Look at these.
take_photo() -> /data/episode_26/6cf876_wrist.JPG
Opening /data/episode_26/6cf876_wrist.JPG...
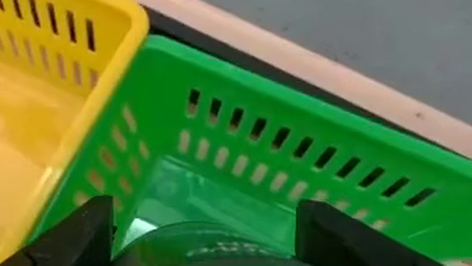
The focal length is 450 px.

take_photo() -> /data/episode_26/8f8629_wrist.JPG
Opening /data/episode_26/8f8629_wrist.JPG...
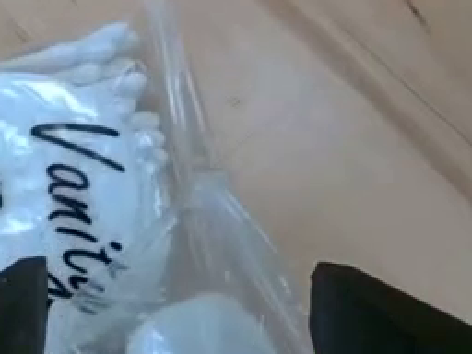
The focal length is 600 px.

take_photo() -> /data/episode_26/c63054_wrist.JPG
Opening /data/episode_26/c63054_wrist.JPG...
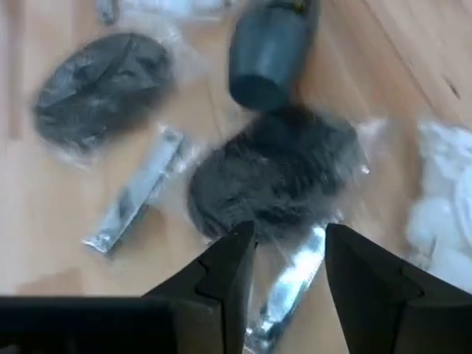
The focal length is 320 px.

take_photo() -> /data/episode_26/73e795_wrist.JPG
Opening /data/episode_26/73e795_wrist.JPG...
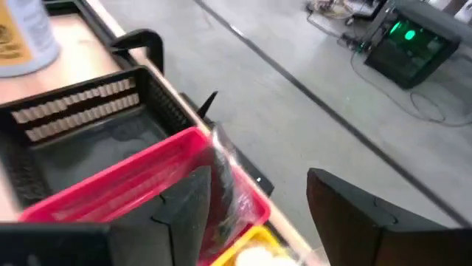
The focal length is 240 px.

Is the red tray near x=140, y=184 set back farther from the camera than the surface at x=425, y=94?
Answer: no
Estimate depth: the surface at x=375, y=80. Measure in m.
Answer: about 2.217m
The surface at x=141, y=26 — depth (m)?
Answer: about 1.936m
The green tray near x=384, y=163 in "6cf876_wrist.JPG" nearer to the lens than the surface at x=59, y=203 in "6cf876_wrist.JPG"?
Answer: no
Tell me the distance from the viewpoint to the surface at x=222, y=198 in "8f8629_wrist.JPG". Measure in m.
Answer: about 0.149m
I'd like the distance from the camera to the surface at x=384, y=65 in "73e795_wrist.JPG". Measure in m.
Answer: about 2.279m
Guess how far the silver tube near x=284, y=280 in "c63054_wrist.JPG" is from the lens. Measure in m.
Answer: about 0.153m
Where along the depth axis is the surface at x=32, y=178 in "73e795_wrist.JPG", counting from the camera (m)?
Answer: about 0.215m
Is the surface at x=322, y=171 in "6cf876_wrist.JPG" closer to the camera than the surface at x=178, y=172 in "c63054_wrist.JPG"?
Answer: yes
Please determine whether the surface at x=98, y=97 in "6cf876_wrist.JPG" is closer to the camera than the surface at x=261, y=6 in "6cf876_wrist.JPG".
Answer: yes
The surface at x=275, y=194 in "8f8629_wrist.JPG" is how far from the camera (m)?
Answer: about 0.150m
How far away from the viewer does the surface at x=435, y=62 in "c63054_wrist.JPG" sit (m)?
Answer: about 0.186m
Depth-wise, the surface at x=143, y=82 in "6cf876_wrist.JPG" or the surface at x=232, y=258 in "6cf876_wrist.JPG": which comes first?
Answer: the surface at x=232, y=258 in "6cf876_wrist.JPG"
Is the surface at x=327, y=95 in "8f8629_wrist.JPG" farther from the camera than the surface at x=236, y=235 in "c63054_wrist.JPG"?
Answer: yes
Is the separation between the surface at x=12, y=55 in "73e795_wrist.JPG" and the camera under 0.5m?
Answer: yes
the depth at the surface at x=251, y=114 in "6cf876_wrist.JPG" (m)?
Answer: about 0.134m
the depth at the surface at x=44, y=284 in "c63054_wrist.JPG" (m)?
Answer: about 0.183m
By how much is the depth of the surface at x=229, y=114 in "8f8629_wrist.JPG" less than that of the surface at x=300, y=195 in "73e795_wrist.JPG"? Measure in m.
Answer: 1.130m
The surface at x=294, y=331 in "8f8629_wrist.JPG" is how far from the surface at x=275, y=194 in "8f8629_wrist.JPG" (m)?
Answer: about 0.032m
